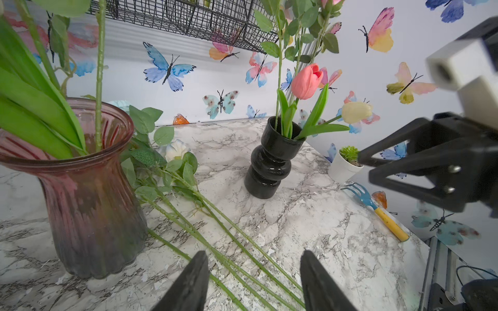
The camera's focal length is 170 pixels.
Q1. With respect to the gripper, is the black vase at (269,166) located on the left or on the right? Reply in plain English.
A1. Measured against the claw, the black vase at (269,166) lies right.

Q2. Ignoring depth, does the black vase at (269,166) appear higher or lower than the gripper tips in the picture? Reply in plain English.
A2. The black vase at (269,166) is higher in the picture.

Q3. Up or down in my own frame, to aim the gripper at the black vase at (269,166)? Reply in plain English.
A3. To aim directly at the black vase at (269,166), the end effector must shift, in its own frame, down.

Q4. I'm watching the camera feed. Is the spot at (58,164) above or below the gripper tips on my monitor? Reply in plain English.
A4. The spot at (58,164) appears above the gripper tips in the frame.

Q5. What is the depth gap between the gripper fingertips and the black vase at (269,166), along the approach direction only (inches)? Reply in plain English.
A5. The axial distance from the jaws to the black vase at (269,166) is 11.4 in.

